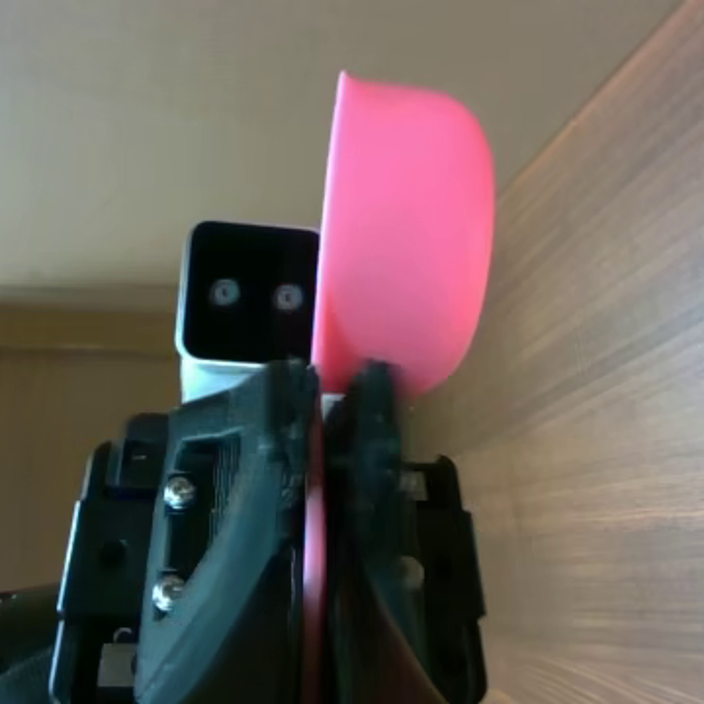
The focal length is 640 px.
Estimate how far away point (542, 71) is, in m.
0.541
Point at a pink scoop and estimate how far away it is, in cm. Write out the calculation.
Pixel: (411, 192)
Edges: (393, 363), (422, 90)
Apparent size = sqrt((422 - 393)^2 + (363 - 90)^2) = 275 px
Physical size: about 5.2 cm
Depth = focal length * physical size / apparent size = 640 * 5.2 / 275 = 12.1 cm
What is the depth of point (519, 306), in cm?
69.7
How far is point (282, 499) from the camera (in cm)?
9.2
